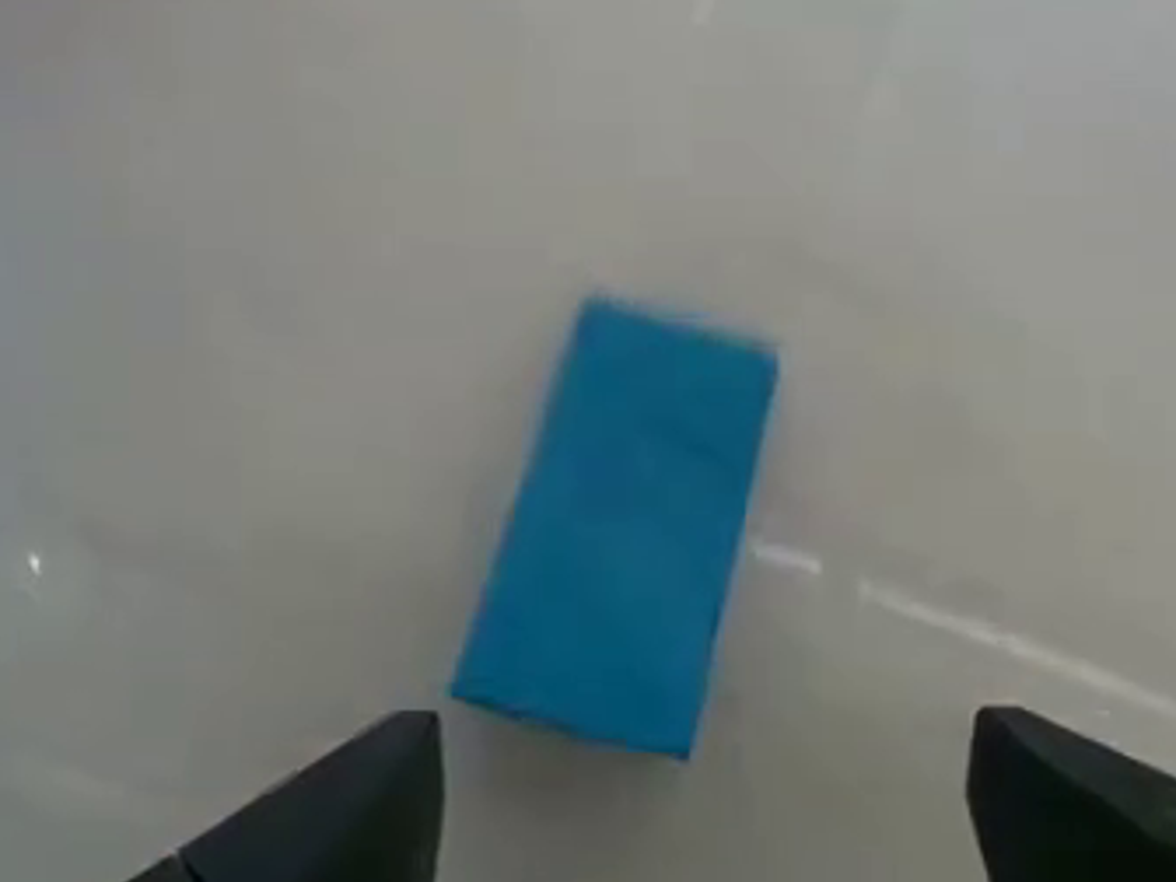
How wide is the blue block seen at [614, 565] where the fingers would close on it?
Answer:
approx. 3.0 cm
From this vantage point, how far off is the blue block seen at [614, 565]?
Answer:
approx. 15.0 cm
